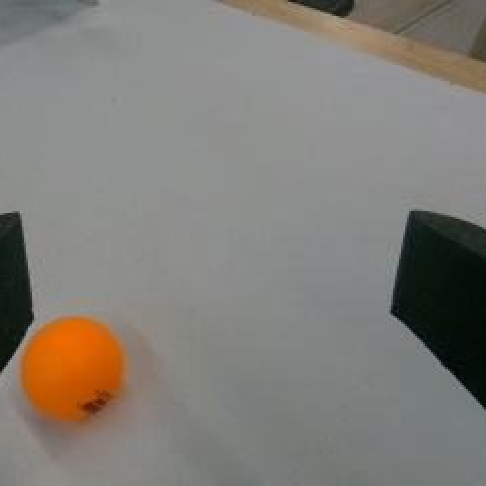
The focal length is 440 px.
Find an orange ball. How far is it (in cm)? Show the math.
Location: (73, 359)
Edge pixels: (71, 316), (71, 420)
Apparent size = 420 - 316 = 104 px
Actual size ≈ 3.9 cm
Distance from the camera = focal length × actual size / apparent size = 440 × 3.9 / 104 = 16.5 cm
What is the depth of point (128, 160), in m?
0.290
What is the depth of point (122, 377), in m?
0.173
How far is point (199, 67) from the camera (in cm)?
37.1
